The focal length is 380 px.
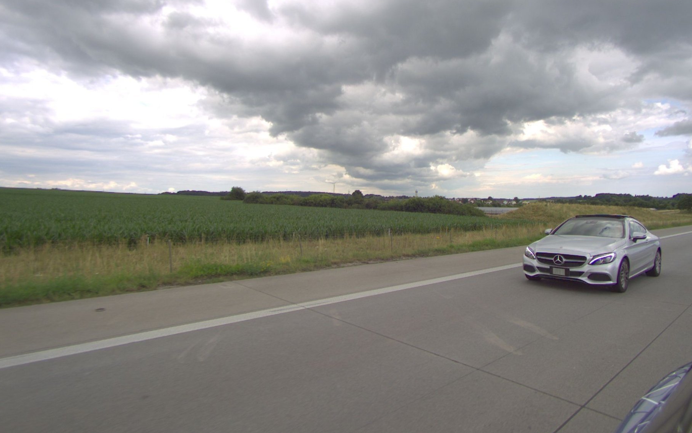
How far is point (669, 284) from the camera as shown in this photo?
304 inches

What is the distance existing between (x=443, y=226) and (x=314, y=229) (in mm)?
15450

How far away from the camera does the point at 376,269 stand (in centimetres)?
952

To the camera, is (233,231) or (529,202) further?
(529,202)

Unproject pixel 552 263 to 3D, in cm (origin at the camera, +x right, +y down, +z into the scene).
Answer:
(409, 89, 747)

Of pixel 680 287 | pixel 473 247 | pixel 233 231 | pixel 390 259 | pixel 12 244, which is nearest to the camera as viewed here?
pixel 680 287

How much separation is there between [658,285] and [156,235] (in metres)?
21.9

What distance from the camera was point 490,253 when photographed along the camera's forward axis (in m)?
13.4

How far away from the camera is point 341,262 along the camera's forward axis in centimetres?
1069

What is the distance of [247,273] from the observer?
883cm

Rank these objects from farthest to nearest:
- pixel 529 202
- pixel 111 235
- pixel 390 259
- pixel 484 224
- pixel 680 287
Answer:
pixel 529 202 > pixel 484 224 > pixel 111 235 > pixel 390 259 > pixel 680 287

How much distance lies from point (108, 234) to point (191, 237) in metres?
4.19

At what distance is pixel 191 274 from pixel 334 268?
3.34 m

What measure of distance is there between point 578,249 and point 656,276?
2.90m

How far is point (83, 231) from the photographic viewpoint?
19049mm

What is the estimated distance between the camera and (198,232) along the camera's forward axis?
23.2 m

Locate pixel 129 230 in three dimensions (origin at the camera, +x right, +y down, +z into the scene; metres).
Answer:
(-12.01, 0.76, 21.17)

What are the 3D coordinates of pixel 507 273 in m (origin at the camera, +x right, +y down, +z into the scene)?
(3.88, 1.31, 9.10)

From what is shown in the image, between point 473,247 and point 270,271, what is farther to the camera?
point 473,247

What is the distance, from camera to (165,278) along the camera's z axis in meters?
7.84

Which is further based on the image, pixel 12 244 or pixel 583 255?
pixel 12 244

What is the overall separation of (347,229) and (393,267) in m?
20.4

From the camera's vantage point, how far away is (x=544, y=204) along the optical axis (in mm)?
70121
